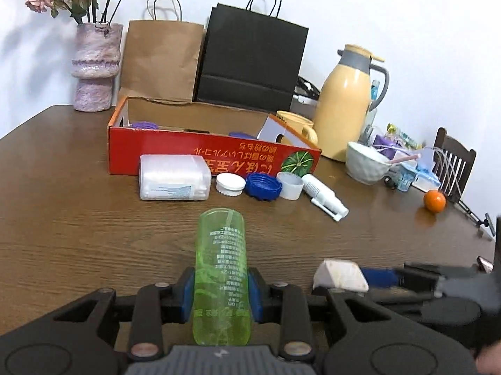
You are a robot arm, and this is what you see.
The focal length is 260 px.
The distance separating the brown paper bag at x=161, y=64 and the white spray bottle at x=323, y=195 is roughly 51.5 centimeters.
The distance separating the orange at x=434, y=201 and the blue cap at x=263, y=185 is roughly 48.4 centimeters.
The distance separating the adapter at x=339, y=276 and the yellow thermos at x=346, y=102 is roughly 50.4 centimeters.
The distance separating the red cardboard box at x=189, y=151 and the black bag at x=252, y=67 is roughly 39.1 centimeters.
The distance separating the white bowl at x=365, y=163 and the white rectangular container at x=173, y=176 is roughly 42.0 centimeters.
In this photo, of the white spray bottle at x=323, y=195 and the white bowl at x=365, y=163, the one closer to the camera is the white spray bottle.
